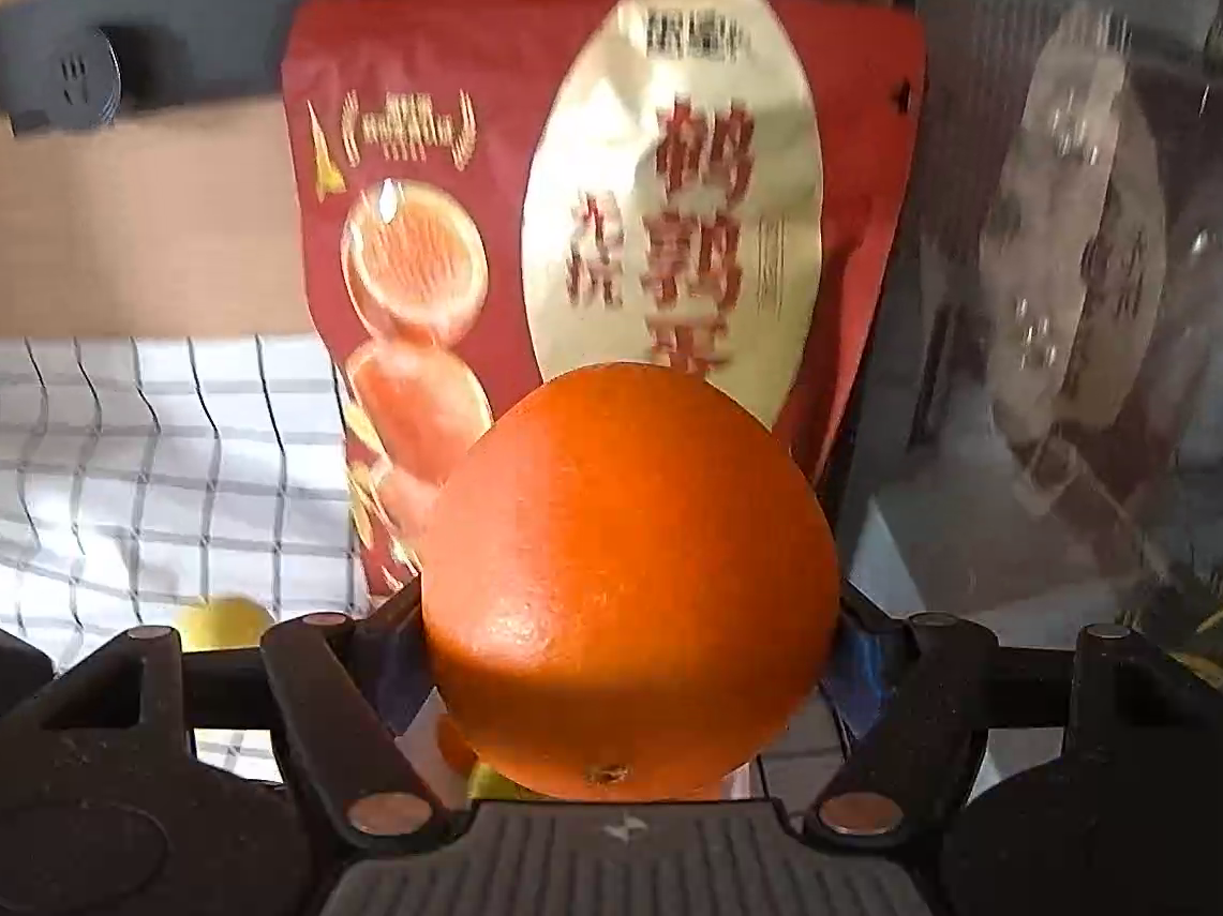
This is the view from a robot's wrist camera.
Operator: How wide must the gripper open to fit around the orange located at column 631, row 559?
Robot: Around 59 mm
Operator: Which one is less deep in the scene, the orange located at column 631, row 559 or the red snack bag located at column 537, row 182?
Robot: The orange
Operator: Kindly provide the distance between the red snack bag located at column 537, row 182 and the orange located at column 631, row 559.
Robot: Around 236 mm
